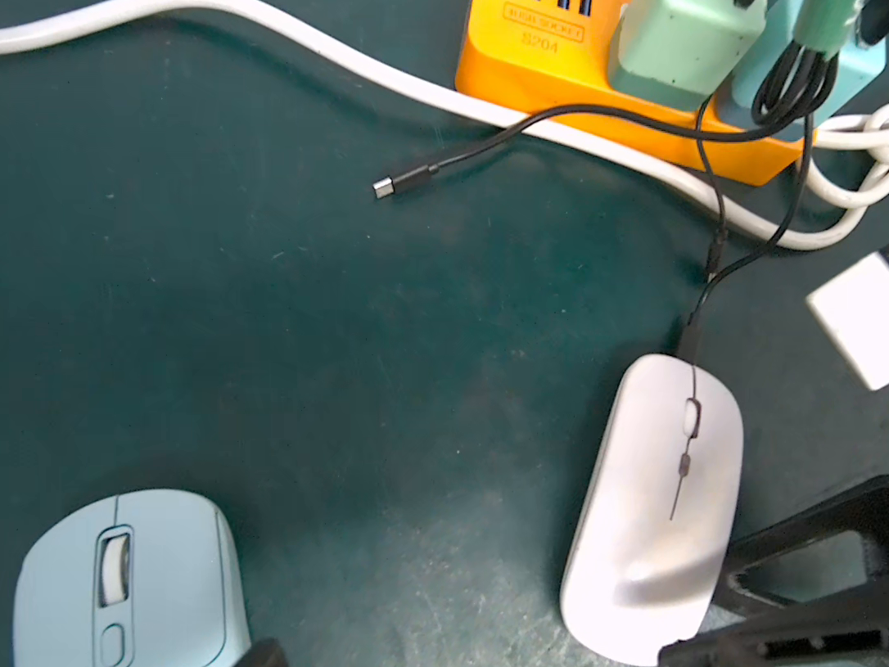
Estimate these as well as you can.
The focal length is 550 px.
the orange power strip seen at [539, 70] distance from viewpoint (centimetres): 22
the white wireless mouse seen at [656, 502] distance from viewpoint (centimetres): 20
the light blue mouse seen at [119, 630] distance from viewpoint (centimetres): 15
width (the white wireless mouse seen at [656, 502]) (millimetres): 55
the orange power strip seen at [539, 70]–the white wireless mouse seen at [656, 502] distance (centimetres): 16
